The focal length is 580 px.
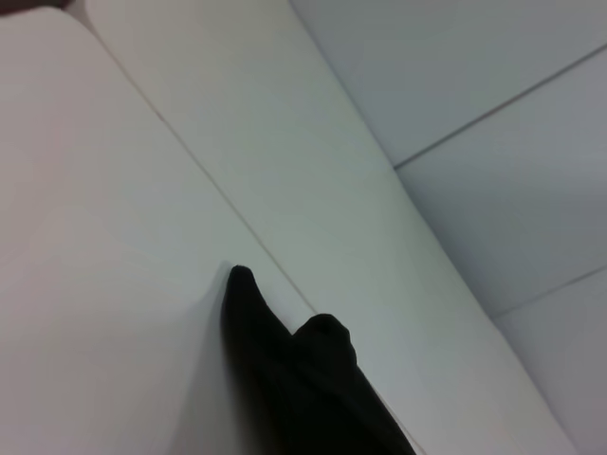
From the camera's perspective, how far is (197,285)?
30.0 centimetres

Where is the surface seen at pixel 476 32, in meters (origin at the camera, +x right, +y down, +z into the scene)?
(0.267, -0.296, 0.869)

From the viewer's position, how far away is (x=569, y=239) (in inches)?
39.93

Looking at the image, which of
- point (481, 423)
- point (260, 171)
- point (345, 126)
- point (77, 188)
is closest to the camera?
point (77, 188)

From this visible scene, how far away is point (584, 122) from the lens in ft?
3.02

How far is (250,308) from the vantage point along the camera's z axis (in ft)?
0.98

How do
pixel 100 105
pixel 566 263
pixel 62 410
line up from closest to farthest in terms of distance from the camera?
1. pixel 62 410
2. pixel 100 105
3. pixel 566 263

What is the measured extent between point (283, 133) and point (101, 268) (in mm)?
337

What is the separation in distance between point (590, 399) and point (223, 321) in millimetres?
1046

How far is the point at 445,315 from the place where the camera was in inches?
30.48

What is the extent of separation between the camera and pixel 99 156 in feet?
0.92

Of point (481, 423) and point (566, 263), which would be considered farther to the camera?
point (566, 263)

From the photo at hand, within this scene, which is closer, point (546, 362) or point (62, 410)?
point (62, 410)

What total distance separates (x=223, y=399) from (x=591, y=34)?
0.84m

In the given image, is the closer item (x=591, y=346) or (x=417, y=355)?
(x=417, y=355)

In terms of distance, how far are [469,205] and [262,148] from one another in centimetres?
61.2

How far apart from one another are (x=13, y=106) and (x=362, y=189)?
0.52m

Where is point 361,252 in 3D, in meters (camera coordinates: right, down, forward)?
(0.066, 0.022, 0.589)

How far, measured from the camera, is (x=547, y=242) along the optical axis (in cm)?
102.0

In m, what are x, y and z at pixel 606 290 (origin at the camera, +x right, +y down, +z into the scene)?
(0.557, 0.107, 1.051)

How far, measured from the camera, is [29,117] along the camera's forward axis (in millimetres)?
251

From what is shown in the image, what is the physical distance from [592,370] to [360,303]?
798 millimetres

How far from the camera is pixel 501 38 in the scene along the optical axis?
87.0 cm
